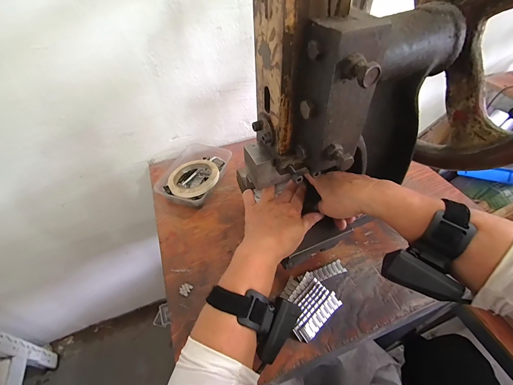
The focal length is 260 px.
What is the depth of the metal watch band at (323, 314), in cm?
37.2
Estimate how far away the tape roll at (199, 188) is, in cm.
52.8
